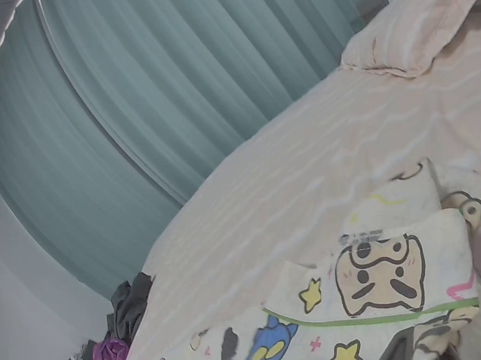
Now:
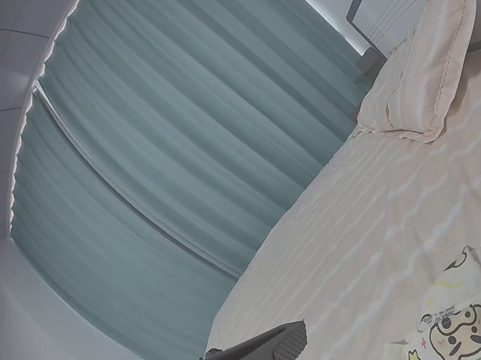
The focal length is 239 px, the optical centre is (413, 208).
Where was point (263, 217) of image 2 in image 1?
[223, 146]
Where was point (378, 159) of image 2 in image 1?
[351, 92]
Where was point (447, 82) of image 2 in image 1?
[446, 25]
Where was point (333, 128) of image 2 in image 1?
[316, 66]
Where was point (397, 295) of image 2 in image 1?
[327, 222]
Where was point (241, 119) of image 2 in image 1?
[221, 35]
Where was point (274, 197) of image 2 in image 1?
[238, 127]
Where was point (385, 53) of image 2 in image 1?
out of view
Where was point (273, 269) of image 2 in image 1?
[216, 195]
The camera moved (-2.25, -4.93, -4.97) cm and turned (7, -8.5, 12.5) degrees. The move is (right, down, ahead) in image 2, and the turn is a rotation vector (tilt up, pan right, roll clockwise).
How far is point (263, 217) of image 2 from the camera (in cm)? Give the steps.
Match in image 1: (223, 146)
Lens distortion: too large to triangulate
Depth by eye: about 146.1 cm
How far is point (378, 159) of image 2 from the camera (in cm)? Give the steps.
Match in image 1: (351, 92)
Lens distortion: too large to triangulate
Depth by eye: about 62.2 cm
